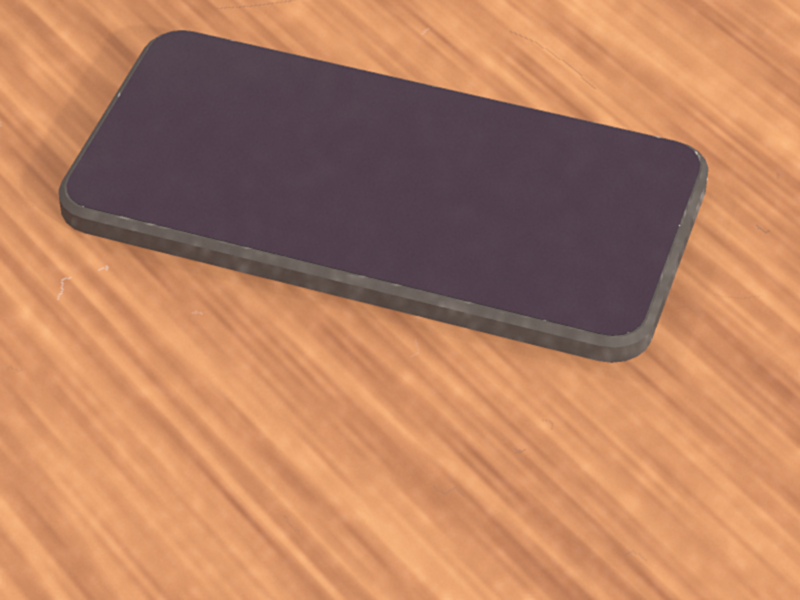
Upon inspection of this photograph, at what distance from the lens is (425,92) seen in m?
0.594

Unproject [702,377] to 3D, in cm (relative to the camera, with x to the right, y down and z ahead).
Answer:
(6.6, 1.7, 54.3)

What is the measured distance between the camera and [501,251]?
0.558 m

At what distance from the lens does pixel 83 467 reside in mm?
526

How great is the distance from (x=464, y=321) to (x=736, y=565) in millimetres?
84

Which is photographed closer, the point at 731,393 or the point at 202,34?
the point at 731,393

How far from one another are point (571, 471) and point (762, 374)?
0.051 meters

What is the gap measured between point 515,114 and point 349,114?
3.9 cm

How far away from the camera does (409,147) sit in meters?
0.581

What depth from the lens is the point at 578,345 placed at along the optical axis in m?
0.543

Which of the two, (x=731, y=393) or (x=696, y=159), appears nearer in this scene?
(x=731, y=393)

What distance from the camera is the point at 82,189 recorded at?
1.876 ft

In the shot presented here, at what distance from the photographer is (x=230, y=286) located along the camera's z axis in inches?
22.13

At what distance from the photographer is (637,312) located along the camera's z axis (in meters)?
0.545

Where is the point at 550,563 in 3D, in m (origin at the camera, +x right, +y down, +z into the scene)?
(0.031, 0.054, 0.509)

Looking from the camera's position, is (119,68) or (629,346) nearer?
(629,346)

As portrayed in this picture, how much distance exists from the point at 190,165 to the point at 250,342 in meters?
0.051

